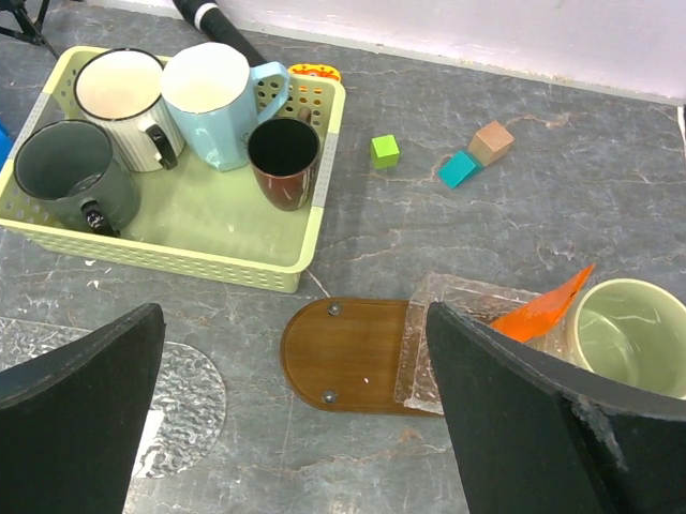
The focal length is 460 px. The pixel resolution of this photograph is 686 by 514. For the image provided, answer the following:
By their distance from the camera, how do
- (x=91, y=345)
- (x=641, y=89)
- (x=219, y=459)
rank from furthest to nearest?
(x=641, y=89) → (x=219, y=459) → (x=91, y=345)

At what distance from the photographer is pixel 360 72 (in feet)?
1.87

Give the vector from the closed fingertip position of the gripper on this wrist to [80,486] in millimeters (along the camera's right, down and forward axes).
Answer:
(-37, 29, -61)

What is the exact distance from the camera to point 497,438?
99mm

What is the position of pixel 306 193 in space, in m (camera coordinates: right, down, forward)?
(-0.037, -0.062, 0.453)

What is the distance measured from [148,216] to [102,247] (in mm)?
81

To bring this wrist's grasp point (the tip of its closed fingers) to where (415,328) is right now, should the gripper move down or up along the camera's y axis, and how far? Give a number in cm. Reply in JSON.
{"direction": "down", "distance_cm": 4.6}

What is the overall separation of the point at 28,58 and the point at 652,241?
75.4cm

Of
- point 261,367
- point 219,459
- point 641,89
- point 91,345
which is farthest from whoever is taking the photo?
point 641,89

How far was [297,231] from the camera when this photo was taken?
477mm

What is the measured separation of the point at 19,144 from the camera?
0.40 m

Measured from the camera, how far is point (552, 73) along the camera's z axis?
23.45 inches

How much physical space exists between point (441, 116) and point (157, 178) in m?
0.33

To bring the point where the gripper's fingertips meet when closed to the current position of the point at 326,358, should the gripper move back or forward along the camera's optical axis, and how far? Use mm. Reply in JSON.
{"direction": "forward", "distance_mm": 258}

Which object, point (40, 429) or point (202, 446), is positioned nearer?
point (40, 429)

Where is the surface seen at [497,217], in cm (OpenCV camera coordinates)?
(16.1, -4.1, 50.4)

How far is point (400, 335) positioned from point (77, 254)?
12.93 inches

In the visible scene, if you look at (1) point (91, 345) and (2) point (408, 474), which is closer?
(1) point (91, 345)

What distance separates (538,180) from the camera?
0.53 m

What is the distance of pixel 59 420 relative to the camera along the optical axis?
3.13 inches

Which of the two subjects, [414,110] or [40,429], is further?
[414,110]

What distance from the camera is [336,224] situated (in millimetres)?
487

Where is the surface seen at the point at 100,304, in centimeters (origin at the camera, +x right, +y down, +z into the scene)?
(-23.9, 4.7, 43.4)

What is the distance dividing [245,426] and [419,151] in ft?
1.13

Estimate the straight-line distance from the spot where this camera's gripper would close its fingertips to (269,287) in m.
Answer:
0.29

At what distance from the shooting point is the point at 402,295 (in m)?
0.46

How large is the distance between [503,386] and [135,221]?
0.45 meters
